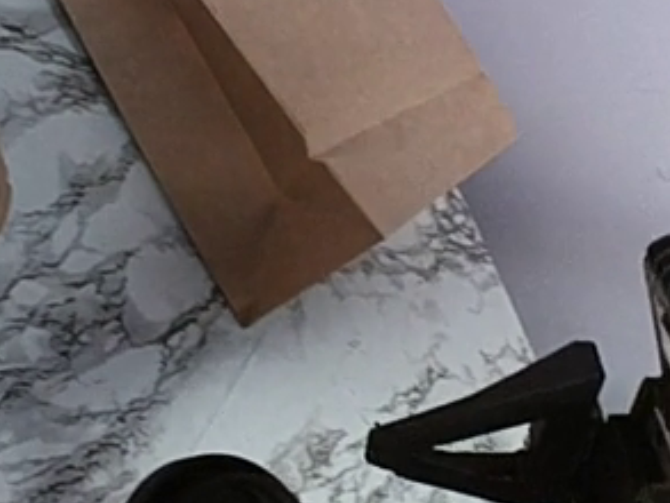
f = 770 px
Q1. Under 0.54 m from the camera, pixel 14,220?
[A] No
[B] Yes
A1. B

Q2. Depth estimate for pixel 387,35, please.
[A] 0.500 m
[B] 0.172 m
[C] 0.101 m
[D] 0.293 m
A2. A

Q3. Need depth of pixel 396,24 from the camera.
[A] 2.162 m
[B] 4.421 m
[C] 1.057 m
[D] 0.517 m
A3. D

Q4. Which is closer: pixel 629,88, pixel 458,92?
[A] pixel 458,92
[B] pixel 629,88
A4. A

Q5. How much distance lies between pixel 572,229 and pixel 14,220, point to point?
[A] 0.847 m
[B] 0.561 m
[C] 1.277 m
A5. B

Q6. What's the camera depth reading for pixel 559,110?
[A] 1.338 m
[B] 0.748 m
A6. B

